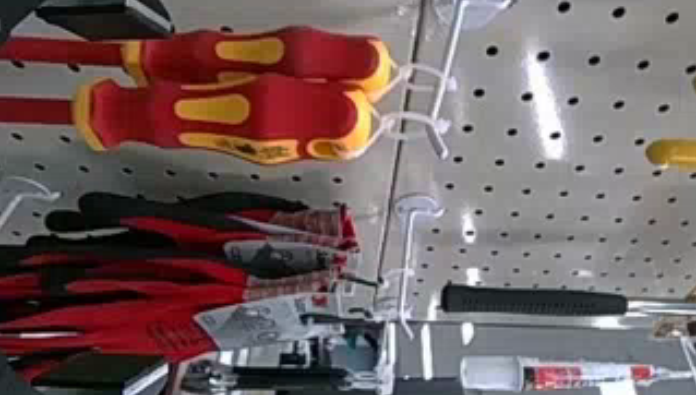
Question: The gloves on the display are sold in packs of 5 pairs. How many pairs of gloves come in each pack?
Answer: 5 pairs

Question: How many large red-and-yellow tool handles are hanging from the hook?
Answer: Two

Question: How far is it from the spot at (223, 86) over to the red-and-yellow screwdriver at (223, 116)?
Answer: Close to 1.1 centimetres.

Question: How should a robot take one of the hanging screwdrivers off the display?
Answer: Grip it firmly by the handle and slide its hanging loop off the open end of the hook without pulling hard.

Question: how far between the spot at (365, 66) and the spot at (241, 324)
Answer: Somewhere around 19.3 centimetres.

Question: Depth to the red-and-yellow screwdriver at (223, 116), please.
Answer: 16.0 centimetres, roughly.

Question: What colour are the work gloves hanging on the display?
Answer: Red and black

